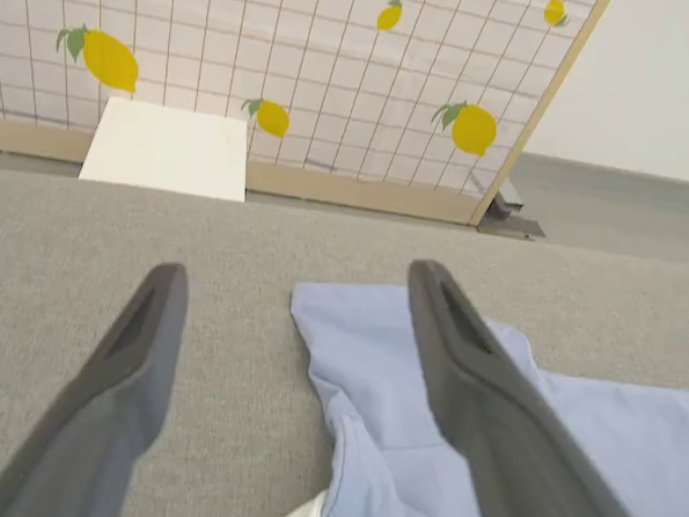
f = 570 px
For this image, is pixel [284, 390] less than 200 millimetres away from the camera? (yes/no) no
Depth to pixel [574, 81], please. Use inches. 43.8 inches
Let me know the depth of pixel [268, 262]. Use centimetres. 37.9 centimetres
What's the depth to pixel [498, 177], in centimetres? 102.1 centimetres
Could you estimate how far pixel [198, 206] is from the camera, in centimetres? 40.5 centimetres
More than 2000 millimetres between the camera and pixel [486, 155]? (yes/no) no
